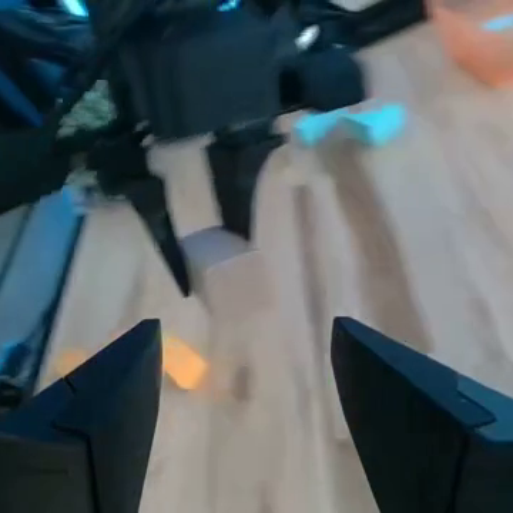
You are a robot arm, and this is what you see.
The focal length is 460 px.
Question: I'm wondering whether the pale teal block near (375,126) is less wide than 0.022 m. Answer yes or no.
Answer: No.

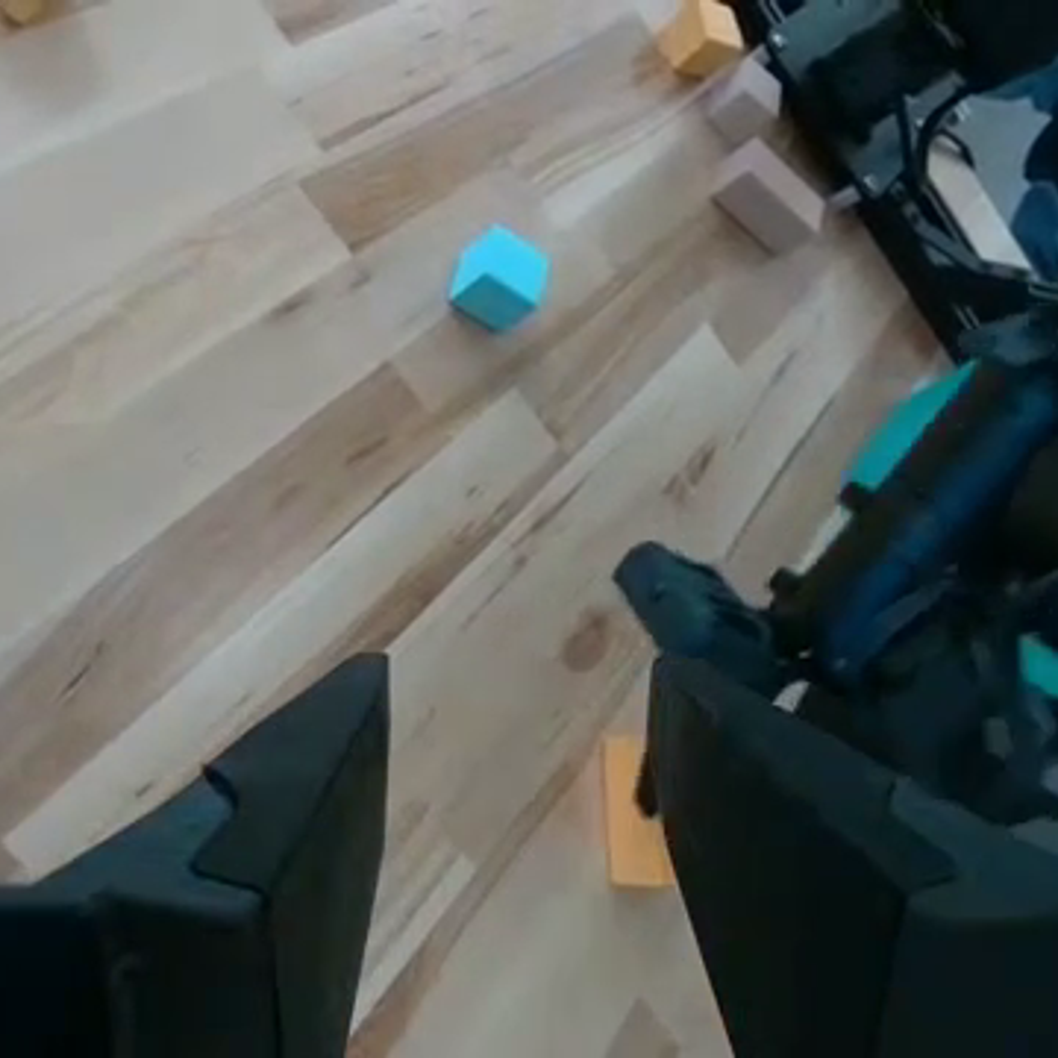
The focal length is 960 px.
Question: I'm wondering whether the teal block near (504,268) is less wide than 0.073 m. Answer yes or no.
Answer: Yes.

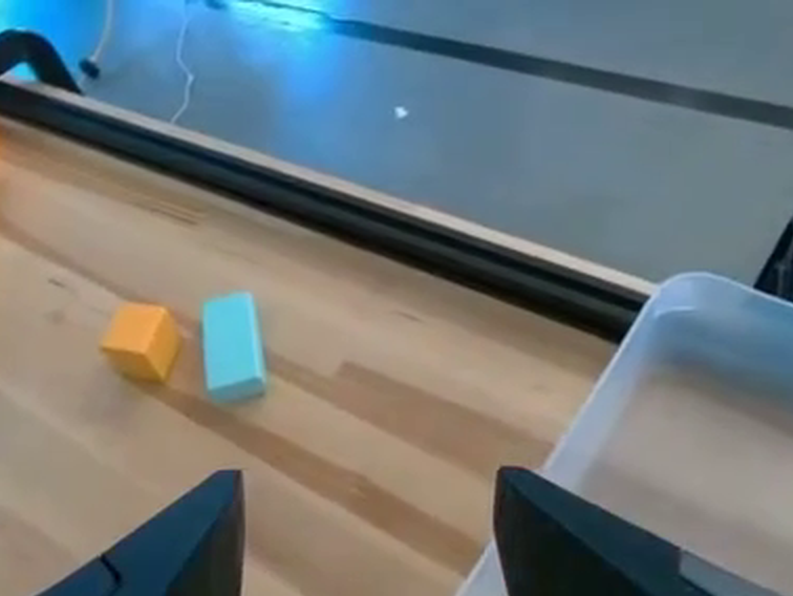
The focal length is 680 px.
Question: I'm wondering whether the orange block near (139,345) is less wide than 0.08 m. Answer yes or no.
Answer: Yes.

